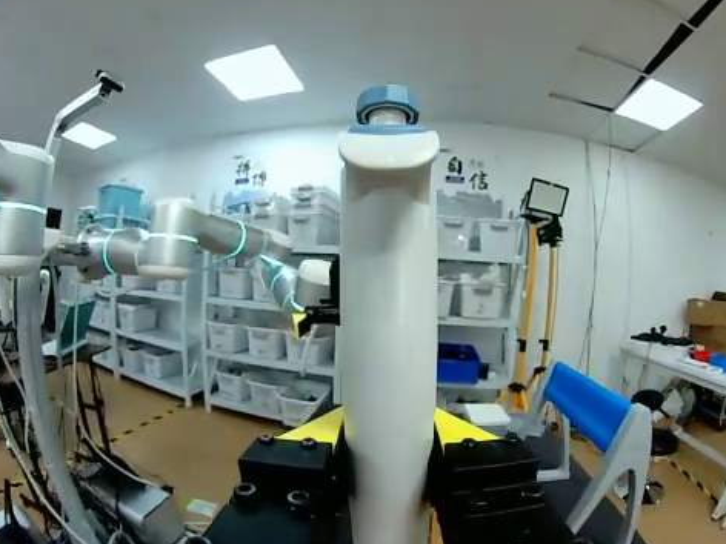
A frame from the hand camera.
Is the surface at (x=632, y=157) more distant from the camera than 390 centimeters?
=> no
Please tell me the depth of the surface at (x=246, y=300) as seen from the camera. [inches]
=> about 92.7 inches
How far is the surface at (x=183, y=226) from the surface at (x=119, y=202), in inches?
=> about 126.2 inches
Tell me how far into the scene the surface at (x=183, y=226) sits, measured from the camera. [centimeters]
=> about 63.4 centimeters
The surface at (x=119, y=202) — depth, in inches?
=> about 108.8 inches
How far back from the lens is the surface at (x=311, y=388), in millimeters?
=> about 2317 millimeters
